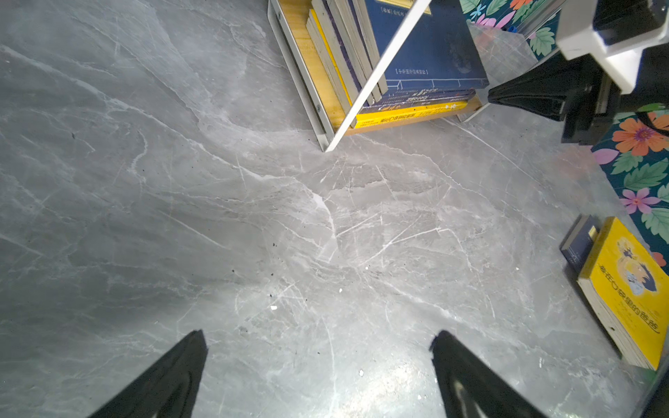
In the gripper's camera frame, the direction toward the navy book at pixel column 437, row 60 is up.
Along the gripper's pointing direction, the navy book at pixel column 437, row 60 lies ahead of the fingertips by 24.9 centimeters.
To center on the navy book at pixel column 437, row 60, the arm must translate right.
